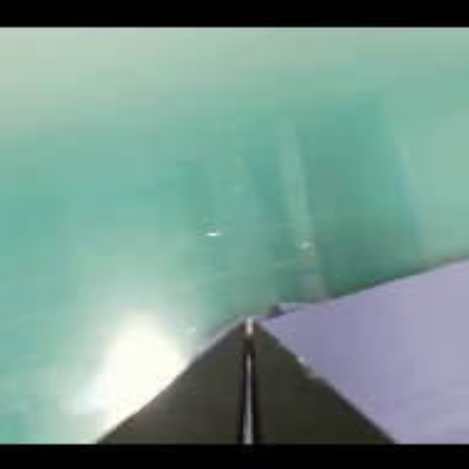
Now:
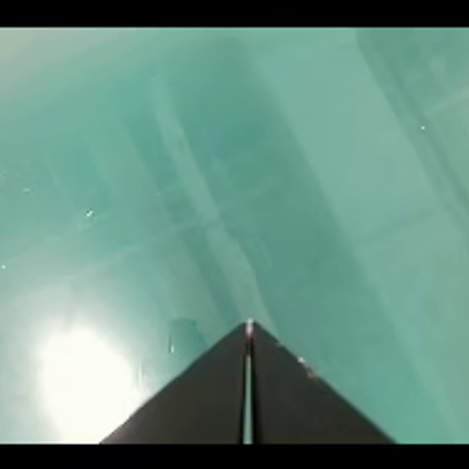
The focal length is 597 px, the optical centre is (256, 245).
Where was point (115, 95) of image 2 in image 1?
[352, 143]
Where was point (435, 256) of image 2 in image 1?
out of view
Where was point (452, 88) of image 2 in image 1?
out of view
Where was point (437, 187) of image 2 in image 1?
out of view
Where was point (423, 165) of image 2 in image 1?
out of view
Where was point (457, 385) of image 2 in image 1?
out of view
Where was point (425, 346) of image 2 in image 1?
out of view
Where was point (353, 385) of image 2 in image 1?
out of view
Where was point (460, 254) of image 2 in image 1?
out of view
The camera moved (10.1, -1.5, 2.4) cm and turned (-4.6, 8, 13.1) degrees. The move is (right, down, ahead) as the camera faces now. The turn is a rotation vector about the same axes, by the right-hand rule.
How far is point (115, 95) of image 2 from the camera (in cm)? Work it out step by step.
In image 1: (352, 143)
Lens distortion: small
Corrected for the turn = (352, 143) rotated by (4.6, -8, -13.1) degrees = (238, 85)
Shift in x = 238 - 115 = 123 px
Pixels from centre = 238 - 256 = -18 px
Depth = (focal length · move right - pixels from centre · move ahead) / shift = (597 · 10.1 - (-18) · 2.4) / 123 = (6029.7 - (-43.2)) / 123 = 6072.9 / 123 = 49.4 cm
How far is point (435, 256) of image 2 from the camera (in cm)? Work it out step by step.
In image 1: out of view, so can't triangulate
Depth by eye ≈ 47.8 cm
